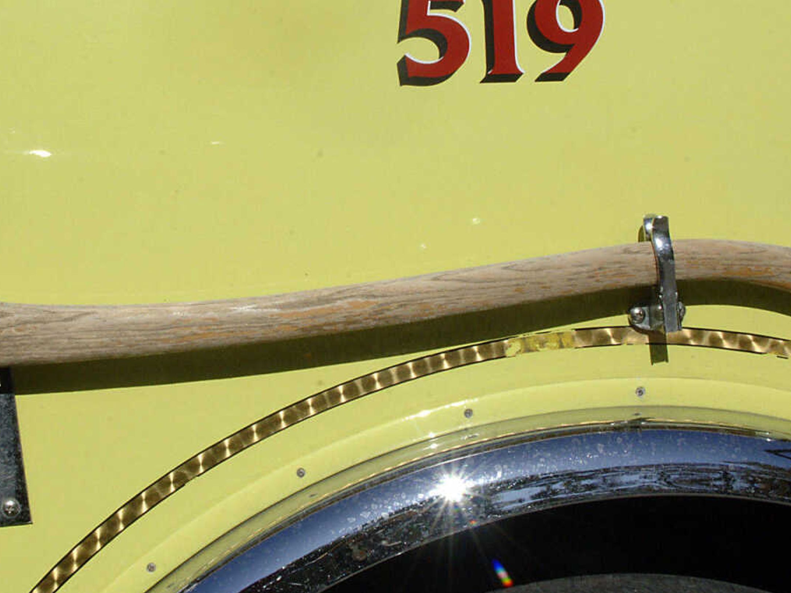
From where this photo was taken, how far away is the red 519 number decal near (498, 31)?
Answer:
1.197 meters.
